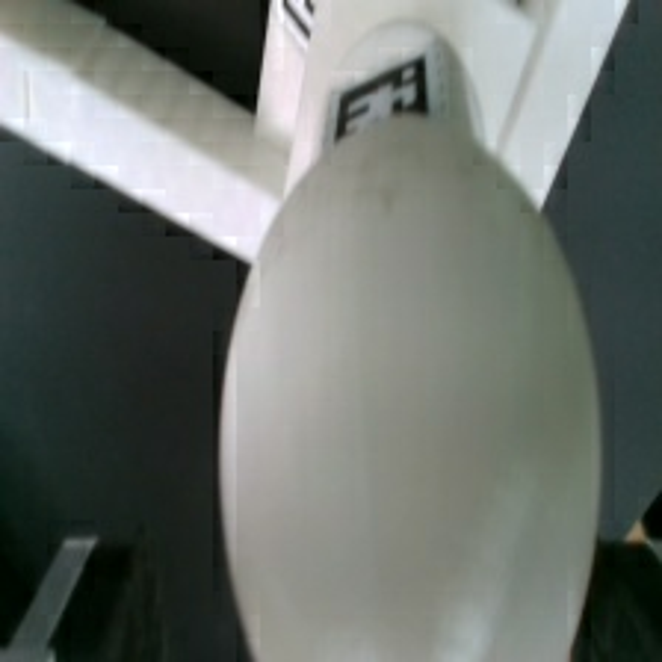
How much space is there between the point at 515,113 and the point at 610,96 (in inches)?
2.30

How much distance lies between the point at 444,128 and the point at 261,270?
0.031 meters

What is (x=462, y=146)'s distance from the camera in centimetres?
7.0

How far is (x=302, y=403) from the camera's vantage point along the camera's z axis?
0.061 m

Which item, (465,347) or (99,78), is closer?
(465,347)

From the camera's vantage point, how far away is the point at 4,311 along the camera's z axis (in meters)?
0.248

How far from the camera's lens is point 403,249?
2.43 inches

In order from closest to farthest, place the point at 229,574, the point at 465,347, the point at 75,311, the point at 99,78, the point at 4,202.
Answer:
the point at 465,347, the point at 99,78, the point at 4,202, the point at 75,311, the point at 229,574

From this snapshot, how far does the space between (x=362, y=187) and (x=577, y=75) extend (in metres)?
0.125

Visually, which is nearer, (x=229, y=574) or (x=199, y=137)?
(x=199, y=137)

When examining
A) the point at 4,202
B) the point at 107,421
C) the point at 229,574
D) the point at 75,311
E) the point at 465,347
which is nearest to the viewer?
the point at 465,347

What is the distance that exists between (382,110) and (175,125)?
0.108 metres

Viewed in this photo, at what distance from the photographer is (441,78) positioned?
0.104 m

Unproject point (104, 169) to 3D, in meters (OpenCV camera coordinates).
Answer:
(-0.089, -0.034, 0.181)

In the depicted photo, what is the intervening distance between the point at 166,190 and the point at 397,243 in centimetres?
14.5

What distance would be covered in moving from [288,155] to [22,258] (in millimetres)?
144

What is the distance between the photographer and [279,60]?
7.18 inches

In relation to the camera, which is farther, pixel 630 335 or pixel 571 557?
pixel 630 335

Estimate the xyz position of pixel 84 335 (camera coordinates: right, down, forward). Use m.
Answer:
(-0.135, 0.003, 0.251)

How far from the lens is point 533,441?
58 millimetres

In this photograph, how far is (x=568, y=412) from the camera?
0.198 ft

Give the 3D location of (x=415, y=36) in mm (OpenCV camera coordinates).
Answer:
(20, -42, 120)

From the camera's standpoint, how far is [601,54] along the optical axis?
0.508ft
